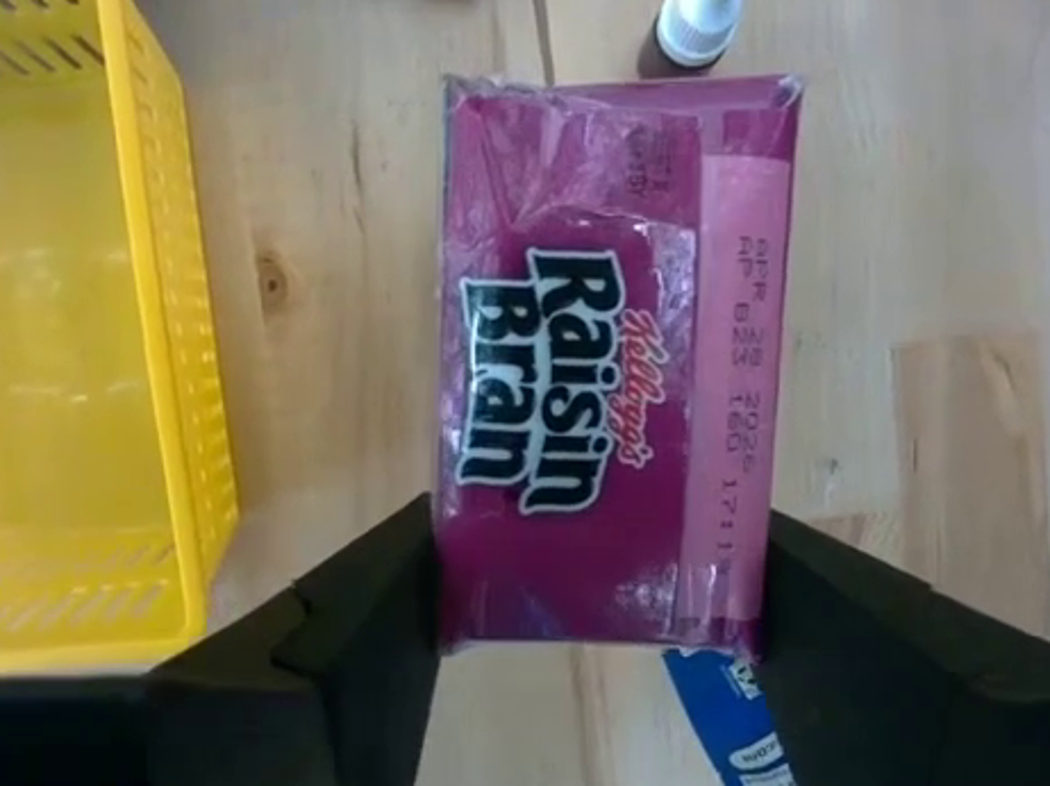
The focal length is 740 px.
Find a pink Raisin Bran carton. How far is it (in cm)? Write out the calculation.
Pixel: (614, 223)
Opposite edges: (610, 638), (623, 84)
Span in pixels = √((623 − 610)² + (638 − 84)²) = 554 px
True span ≈ 6.4 cm
Depth = focal length × true span / span in pixels = 740 × 6.4 / 554 = 8.5 cm
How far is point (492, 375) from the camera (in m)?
0.081
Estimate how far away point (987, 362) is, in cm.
20.9
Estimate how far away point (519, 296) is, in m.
0.081
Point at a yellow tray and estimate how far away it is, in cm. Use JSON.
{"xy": [12, 512], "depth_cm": 20.5}
